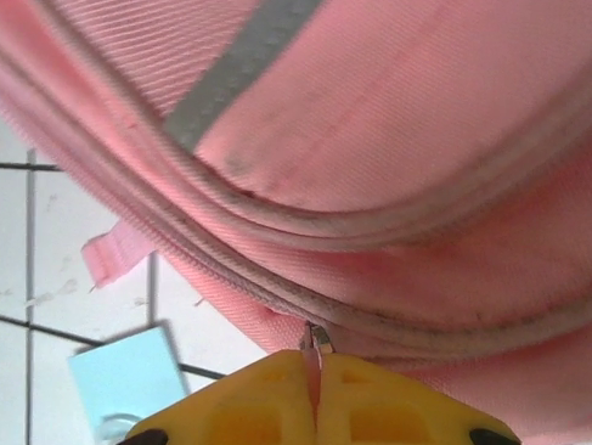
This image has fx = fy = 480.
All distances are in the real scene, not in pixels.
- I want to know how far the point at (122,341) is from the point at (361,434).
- 22.5 cm.
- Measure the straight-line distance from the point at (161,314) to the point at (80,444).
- 10.7 cm.
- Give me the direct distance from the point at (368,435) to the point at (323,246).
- 6.1 cm.
